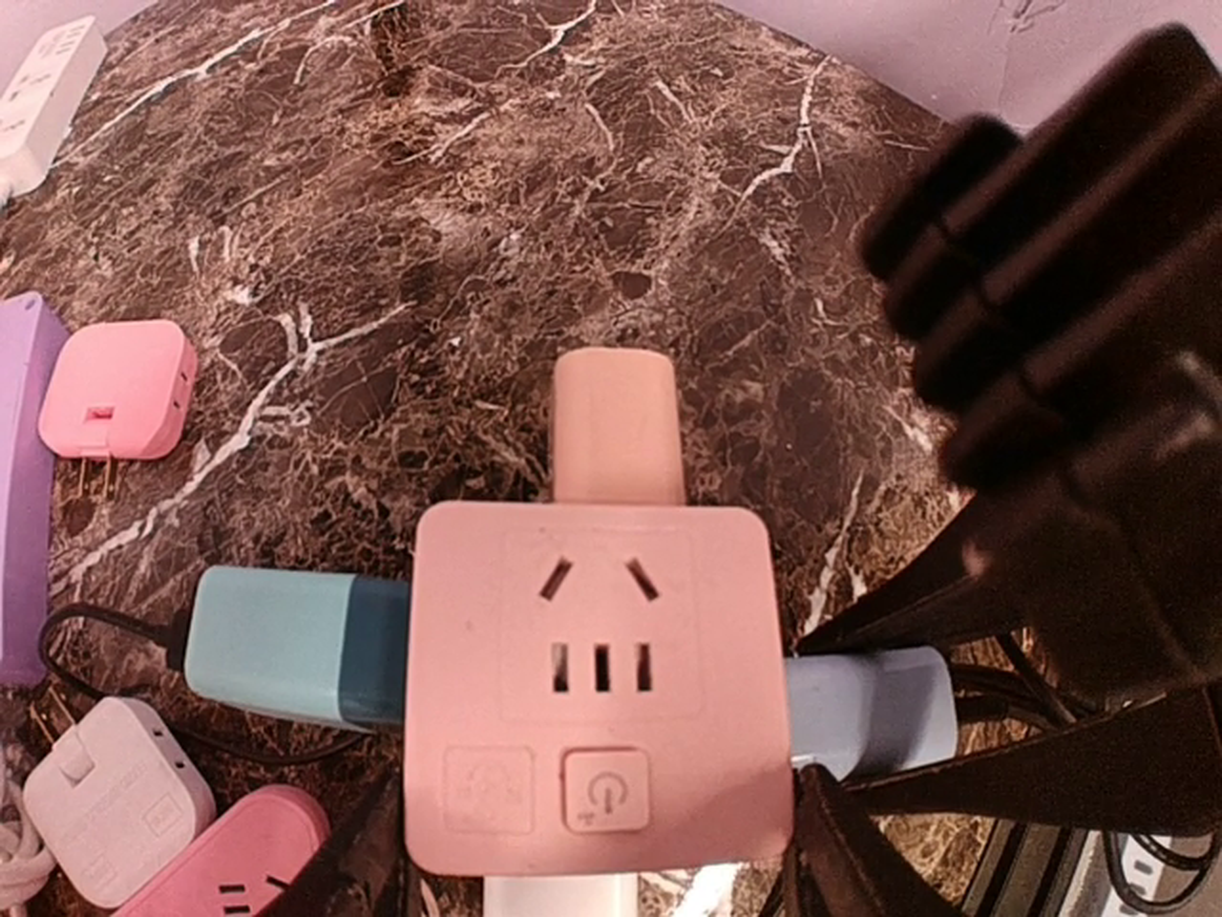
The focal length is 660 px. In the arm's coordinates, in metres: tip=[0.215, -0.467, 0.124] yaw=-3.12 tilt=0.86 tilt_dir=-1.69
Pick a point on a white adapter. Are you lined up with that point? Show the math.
White adapter: at (117, 797)
Going straight down, the gripper lands at: (610, 808)
Error right in the image: about -0.140 m
Error up in the image: about -0.022 m
Image right, in the arm's axes = (cos(yaw), sin(yaw)) = (cos(-3.12), sin(-3.12)) = (-1.000, -0.022)
Image up, in the arm's axes = (-sin(yaw), cos(yaw)) = (0.022, -1.000)
Move = error right * image right + error up * image up = -0.140 * (-1.000, -0.022) + (-0.022) * (0.022, -1.000) = (0.140, 0.025) m
New position = tip + move = (0.215, -0.467) + (0.140, 0.025) = (0.355, -0.442) m
Length of the move = sqrt(0.140^2 + 0.025^2) = 0.142 m
Lined up (within 0.02 m)? 0.142 >= 0.02, so no
